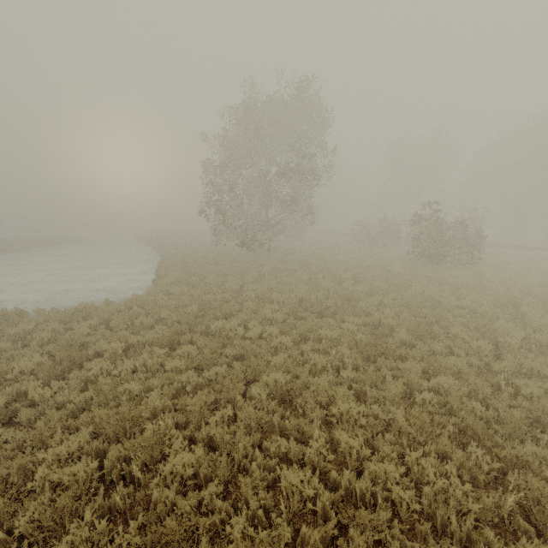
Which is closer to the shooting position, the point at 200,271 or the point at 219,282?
the point at 219,282

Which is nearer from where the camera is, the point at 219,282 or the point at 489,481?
the point at 489,481

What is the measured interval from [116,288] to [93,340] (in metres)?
8.84

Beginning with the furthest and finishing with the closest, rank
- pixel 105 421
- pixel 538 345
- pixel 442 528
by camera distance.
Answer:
pixel 538 345 > pixel 105 421 > pixel 442 528

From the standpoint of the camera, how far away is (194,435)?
532 cm

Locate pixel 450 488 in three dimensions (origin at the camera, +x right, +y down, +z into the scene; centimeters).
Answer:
(244, 296, 379)

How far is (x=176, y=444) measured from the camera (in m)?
4.86

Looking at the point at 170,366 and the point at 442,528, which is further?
the point at 170,366

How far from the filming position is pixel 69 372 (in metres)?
7.48

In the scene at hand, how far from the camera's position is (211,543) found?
3721mm

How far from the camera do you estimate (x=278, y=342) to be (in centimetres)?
831

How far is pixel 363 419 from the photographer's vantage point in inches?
204

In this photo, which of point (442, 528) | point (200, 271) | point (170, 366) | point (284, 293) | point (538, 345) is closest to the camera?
point (442, 528)

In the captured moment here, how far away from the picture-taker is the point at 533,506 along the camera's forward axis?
3.85 meters

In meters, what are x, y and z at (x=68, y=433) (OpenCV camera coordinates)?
(-4.02, 3.13, 5.38)

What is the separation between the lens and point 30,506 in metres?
3.85

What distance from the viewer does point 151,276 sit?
20.0 metres

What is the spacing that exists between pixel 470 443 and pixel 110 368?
827 cm
